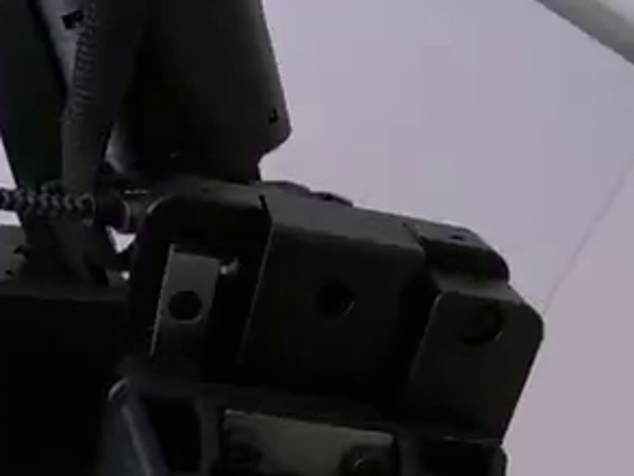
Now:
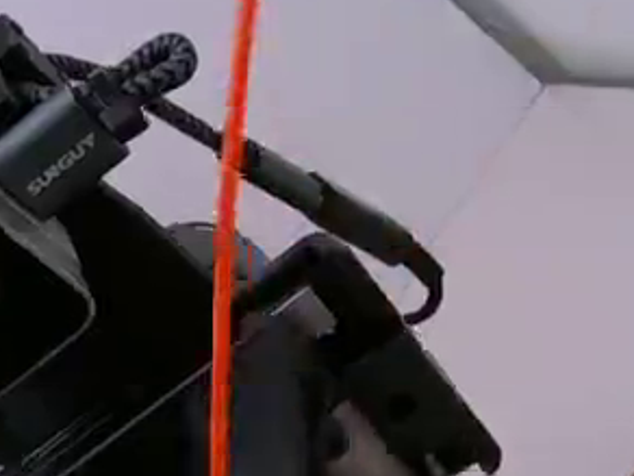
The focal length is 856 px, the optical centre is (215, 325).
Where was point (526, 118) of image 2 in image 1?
out of view
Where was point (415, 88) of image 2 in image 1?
[540, 112]
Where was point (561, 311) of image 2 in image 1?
out of view
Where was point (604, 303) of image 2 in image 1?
out of view
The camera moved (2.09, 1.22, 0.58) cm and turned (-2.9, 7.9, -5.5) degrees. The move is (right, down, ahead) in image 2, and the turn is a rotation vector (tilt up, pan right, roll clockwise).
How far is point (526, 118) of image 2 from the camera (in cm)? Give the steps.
Match in image 1: out of view, so can't triangulate
Depth by eye ≈ 86.5 cm
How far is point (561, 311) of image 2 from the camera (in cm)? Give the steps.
Match in image 1: out of view, so can't triangulate
Depth by eye ≈ 66.8 cm
